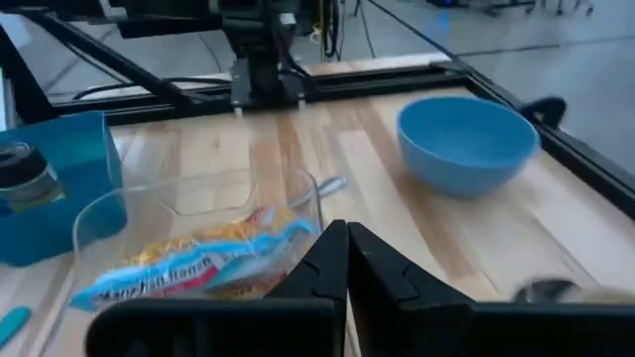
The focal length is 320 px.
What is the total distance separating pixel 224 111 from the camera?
0.55m

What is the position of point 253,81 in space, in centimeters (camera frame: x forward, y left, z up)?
(53.6, 10.7, 16.4)

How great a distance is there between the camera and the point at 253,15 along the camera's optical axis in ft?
1.48

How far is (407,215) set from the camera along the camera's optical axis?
358 millimetres

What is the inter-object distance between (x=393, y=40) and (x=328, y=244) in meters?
3.81

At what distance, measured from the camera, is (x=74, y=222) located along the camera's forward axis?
31.9 centimetres

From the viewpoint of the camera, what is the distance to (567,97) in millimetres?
2415

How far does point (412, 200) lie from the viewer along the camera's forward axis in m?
0.37

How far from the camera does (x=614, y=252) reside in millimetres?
311

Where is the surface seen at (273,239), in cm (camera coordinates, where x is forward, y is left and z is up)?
(17.9, 2.5, -3.3)

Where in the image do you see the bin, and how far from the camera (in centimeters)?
(198,198), 38.9 centimeters

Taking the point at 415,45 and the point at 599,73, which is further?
the point at 415,45

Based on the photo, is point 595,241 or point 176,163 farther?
point 176,163

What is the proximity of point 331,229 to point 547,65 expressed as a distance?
3.60m

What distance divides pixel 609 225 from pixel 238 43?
522mm

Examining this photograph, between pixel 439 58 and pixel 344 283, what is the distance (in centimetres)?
72.9

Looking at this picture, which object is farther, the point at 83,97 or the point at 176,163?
the point at 83,97

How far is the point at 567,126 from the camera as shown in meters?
2.12
